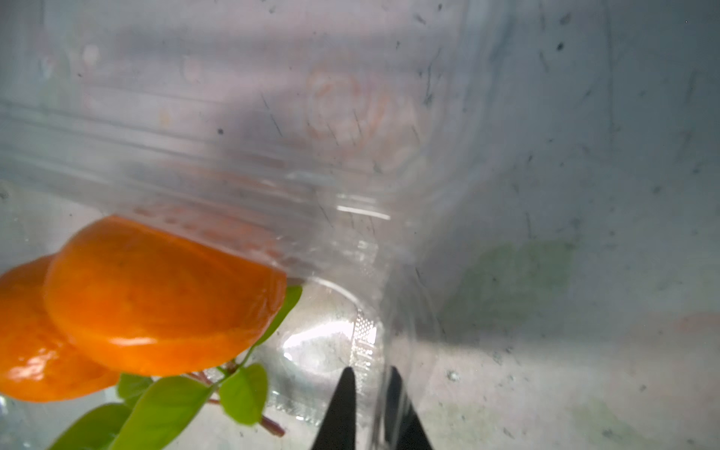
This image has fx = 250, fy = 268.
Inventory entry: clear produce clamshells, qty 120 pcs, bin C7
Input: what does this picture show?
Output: A close-up of shiny orange fruit with a leafy twig beside a clear plastic container, with dark gripper tips at the bottom edge.
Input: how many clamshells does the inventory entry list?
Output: The entry lists 120 pcs.
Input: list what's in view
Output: orange fruit, green leaves on a twig, clear plastic container, dark gripper tips, scuffed pale surface
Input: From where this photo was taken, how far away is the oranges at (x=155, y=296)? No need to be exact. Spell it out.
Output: Seven centimetres
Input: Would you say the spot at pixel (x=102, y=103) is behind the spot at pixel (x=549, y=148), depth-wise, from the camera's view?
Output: Yep
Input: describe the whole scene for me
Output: Two glossy orange fruits and a twig with green leaves sit at the left, partly behind clear plastic. The pale surface around them is marked with scratches and specks, with faint green and orange patches. Two dark pointed gripper tips poke in from the bottom.
